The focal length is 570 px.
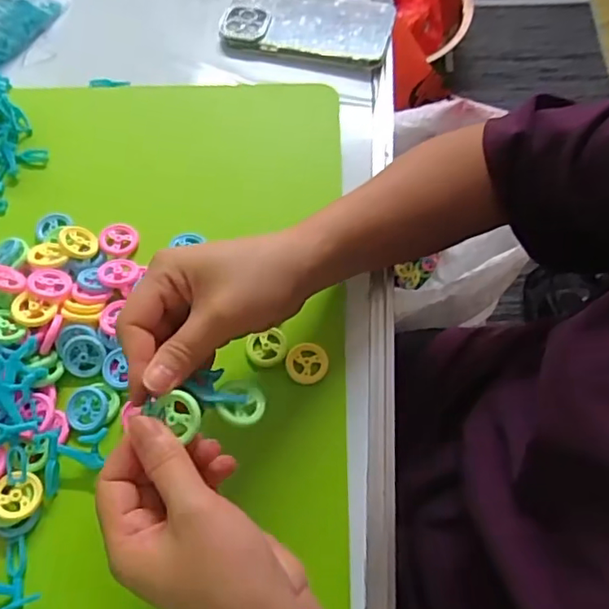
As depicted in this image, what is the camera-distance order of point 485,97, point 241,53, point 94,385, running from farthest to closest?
1. point 485,97
2. point 241,53
3. point 94,385

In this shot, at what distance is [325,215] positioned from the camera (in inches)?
14.40

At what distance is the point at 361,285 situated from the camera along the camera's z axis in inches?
17.04

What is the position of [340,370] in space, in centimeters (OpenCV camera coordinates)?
(2.6, 4.7, 40.3)

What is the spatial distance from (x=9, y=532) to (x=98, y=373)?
0.11 meters

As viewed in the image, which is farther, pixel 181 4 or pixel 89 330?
pixel 181 4

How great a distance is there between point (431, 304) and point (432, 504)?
223 mm

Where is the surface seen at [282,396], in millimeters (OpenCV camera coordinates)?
(-15, 64, 390)

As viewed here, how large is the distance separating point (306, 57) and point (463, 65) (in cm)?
74.5

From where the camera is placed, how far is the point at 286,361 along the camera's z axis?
1.313 feet

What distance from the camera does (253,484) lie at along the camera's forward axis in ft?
1.23

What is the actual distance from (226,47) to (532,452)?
44.4cm

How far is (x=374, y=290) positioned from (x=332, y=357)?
69 millimetres

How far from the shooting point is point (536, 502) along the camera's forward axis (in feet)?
1.08

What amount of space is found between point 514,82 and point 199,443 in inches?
42.67

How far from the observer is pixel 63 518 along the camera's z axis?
1.189 ft

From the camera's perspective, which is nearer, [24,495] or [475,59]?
[24,495]

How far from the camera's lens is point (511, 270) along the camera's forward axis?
2.029 ft

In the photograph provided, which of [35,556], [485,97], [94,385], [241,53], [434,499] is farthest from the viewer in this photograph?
[485,97]

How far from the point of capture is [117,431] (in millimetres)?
381

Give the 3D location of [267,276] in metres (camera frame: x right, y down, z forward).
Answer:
(-0.021, -0.016, 0.327)

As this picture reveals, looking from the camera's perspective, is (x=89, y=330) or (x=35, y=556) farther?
(x=89, y=330)

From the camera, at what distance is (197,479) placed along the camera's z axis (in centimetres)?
27.8
